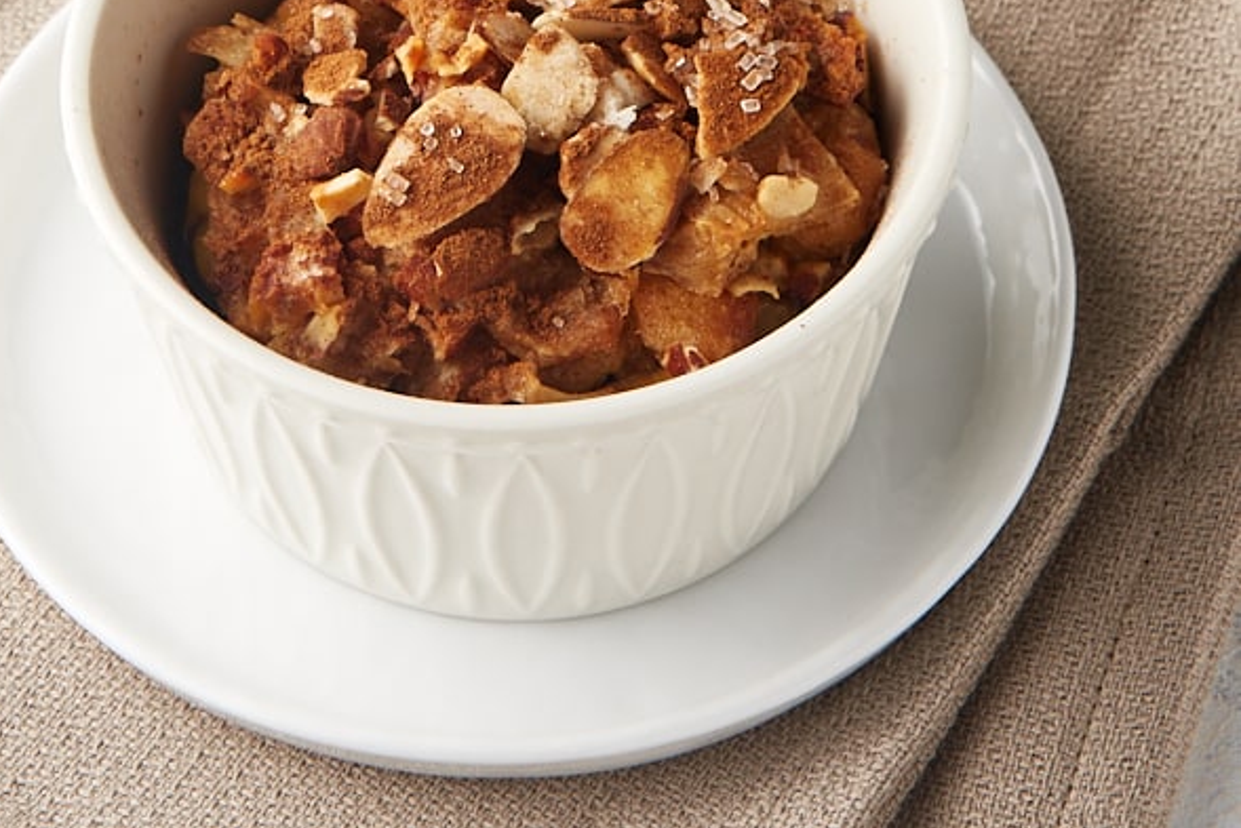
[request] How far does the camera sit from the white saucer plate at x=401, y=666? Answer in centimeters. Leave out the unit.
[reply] 43.3
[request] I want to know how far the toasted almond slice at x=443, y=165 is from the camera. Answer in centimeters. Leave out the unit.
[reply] 43.0
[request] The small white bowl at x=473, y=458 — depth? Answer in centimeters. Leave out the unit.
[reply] 40.8
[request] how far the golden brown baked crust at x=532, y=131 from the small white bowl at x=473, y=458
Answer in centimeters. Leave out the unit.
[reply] 4.4
